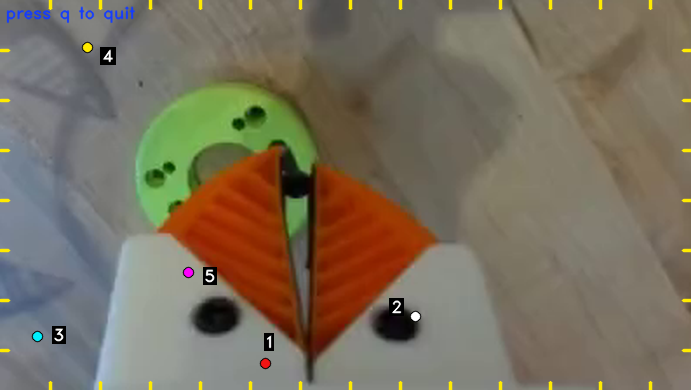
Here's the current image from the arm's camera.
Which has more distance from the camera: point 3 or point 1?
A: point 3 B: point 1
A
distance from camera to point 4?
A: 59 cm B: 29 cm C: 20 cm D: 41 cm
B
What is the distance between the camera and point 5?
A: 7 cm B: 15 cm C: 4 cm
B
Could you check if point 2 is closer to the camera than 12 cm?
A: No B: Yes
A
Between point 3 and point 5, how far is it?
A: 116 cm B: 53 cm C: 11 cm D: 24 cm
D
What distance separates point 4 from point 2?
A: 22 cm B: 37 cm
A
